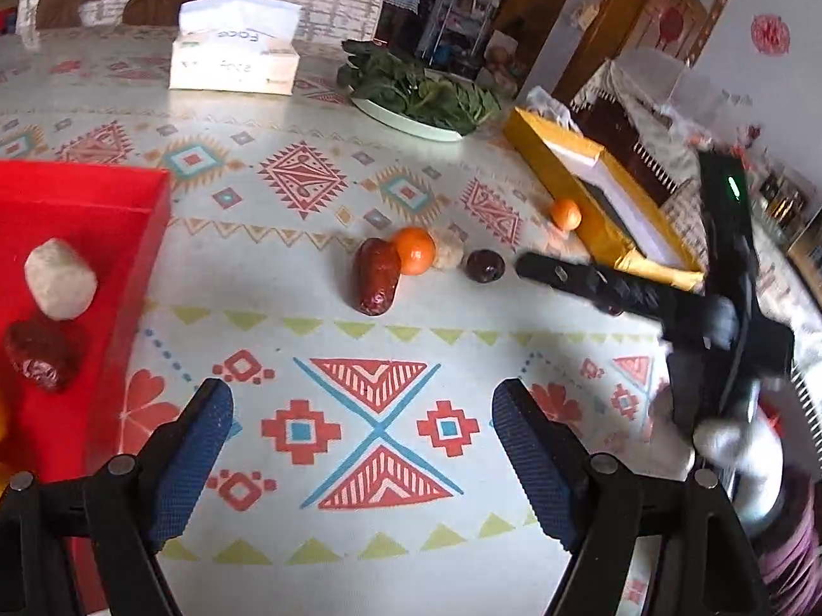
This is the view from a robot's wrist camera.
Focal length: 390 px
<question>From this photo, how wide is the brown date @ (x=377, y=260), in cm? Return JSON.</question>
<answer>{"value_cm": 2.6}</answer>
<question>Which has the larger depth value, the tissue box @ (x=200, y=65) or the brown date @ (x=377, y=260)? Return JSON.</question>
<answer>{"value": "tissue box"}</answer>
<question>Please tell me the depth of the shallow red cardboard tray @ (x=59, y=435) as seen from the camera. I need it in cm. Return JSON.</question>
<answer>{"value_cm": 12.6}</answer>
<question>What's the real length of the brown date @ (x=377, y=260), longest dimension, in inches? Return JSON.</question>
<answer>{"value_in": 1.8}</answer>
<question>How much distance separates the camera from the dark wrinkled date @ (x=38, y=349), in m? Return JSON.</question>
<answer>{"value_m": 0.126}</answer>
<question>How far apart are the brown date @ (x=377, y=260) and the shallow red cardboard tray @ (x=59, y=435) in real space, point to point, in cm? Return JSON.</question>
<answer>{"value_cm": 19.4}</answer>
